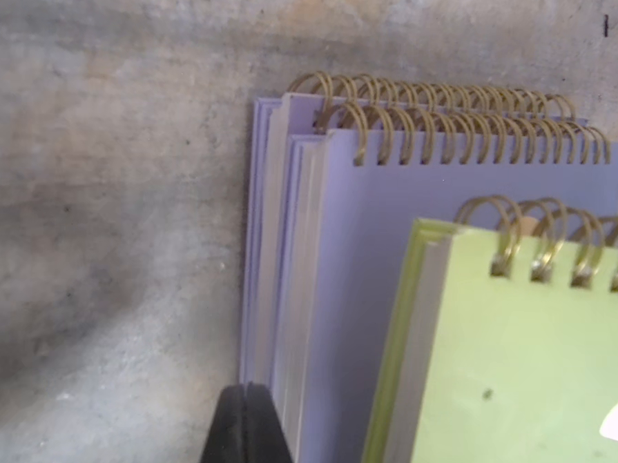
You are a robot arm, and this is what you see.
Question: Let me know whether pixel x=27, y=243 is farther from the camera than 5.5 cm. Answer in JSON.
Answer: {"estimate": true}

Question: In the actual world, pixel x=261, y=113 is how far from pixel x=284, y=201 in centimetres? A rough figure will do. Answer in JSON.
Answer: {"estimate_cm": 2}

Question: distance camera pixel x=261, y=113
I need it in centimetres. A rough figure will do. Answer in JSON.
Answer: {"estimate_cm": 12}

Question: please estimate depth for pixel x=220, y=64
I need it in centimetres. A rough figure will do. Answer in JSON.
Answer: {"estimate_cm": 11}

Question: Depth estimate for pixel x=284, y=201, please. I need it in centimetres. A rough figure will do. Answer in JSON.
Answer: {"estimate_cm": 11}

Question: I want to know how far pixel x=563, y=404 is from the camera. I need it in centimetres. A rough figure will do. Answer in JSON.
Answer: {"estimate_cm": 11}

